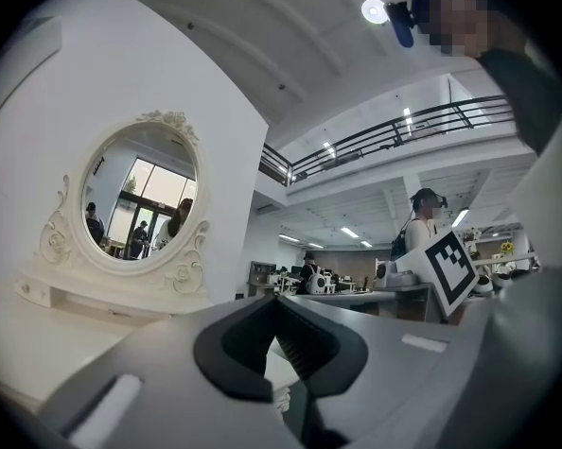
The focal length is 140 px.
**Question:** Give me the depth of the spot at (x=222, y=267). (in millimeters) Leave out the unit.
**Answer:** 619

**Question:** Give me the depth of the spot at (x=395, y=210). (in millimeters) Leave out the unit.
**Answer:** 2988

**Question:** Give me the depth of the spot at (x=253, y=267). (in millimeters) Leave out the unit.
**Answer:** 3669

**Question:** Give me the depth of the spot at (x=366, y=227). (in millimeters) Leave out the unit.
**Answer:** 4090

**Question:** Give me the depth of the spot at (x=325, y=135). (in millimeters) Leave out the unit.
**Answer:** 3943

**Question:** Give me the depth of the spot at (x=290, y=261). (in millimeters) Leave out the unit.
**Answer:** 4732

